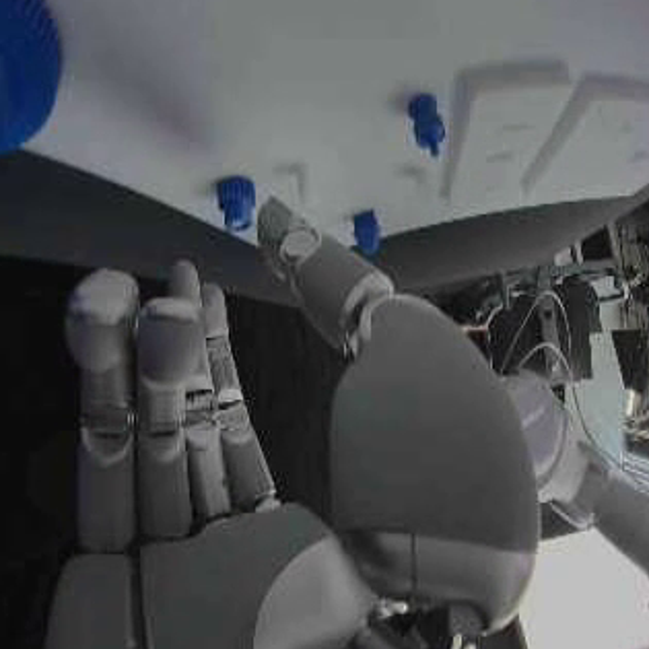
Which object has the greater depth, point (398, 126) or point (511, 198)? Format: JSON

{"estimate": "point (511, 198)"}

closer one? point (505, 134) / point (386, 178)
Format: JSON

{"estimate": "point (505, 134)"}

What's the length of the vector from point (369, 147) to point (386, 178)? Give it in millimeters. Format: JSON

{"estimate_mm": 35}

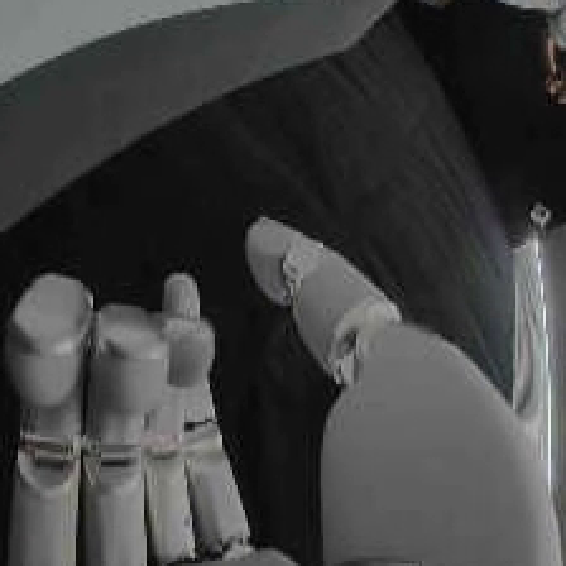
Which object has the greater depth, point (304, 395) or point (173, 84)? Format: JSON

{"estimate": "point (304, 395)"}

closer one? point (248, 438) / point (51, 13)
Format: JSON

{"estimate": "point (51, 13)"}

What's the length of the vector from point (51, 13) to point (173, 84)? Give it in millimeters. Format: JSON

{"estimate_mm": 182}

